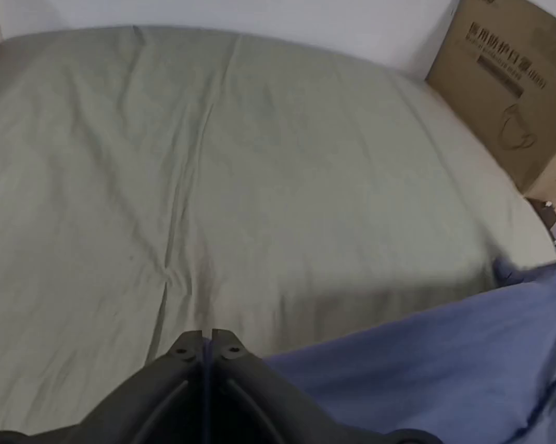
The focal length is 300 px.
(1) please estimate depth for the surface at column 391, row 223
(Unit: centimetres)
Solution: 40.6 centimeters
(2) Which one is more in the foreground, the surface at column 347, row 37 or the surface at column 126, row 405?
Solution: The surface at column 126, row 405
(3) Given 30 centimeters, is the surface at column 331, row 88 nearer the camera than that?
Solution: No
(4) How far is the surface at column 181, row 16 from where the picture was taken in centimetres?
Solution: 67.4 centimeters
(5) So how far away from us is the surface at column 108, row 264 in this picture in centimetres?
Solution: 24.8 centimeters
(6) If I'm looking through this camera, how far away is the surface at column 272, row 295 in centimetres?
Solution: 28.7 centimeters
